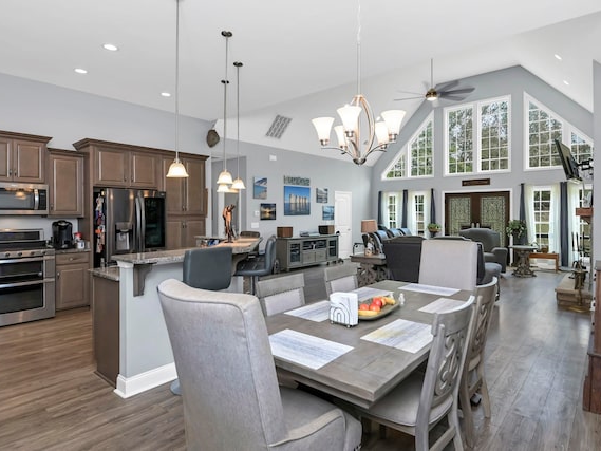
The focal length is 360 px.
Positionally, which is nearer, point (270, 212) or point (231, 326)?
point (231, 326)

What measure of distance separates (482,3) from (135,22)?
10.2 ft

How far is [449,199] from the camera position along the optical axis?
1038 cm

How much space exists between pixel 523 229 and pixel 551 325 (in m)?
5.29

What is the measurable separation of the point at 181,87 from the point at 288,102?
2.87 metres

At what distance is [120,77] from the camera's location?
476 centimetres

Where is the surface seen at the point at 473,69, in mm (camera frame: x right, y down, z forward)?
(4473, -4029, 9154)

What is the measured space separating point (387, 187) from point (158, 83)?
26.8ft

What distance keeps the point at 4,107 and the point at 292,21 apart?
4062mm

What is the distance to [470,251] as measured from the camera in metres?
3.05

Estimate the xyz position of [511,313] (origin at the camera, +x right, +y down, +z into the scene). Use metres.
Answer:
(2.88, 1.20, 4.83)

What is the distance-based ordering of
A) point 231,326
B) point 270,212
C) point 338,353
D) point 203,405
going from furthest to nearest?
1. point 270,212
2. point 338,353
3. point 203,405
4. point 231,326

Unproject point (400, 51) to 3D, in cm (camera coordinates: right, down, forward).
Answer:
(112, -194, 398)

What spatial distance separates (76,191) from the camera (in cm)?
511

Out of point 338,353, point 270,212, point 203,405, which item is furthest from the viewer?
point 270,212

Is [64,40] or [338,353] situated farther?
[64,40]

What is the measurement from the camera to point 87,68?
446 cm

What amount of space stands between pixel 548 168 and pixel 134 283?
966cm

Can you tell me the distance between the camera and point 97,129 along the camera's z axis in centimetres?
555

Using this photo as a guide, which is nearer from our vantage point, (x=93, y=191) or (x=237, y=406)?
(x=237, y=406)

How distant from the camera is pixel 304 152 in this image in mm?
9297

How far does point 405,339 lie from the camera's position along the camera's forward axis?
1.75 metres

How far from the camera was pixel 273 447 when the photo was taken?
1.17 meters
